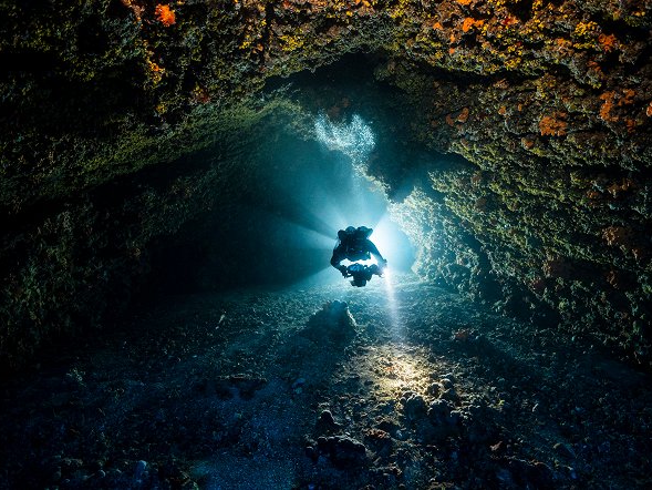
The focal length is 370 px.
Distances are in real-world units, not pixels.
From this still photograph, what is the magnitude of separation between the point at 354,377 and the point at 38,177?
152 inches

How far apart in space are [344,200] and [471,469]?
23.1ft

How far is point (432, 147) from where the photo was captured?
4.70 m

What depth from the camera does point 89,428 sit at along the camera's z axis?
144 inches

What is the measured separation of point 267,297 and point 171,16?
5.22 metres

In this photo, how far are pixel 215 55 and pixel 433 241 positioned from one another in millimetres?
5065

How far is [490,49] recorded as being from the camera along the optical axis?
9.88ft

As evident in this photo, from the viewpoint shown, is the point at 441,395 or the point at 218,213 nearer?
the point at 441,395

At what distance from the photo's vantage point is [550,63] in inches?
114

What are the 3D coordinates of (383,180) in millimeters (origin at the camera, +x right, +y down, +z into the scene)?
(930, -1039, 5828)

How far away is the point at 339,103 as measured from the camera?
4883 mm

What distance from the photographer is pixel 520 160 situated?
3.75 metres

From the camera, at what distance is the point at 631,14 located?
224cm

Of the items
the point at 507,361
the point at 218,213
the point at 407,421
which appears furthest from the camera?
the point at 218,213

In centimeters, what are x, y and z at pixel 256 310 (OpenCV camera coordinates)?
(-120, 114, 639)

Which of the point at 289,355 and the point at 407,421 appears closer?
the point at 407,421

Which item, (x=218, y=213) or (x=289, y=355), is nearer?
(x=289, y=355)

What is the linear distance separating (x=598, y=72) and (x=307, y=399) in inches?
158

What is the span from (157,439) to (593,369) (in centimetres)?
474

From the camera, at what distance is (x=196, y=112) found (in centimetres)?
371

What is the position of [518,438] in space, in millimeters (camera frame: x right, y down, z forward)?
(1844, 1846, 3424)

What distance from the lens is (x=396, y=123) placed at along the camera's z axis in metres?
4.89

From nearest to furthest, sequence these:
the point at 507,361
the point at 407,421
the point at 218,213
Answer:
1. the point at 407,421
2. the point at 507,361
3. the point at 218,213
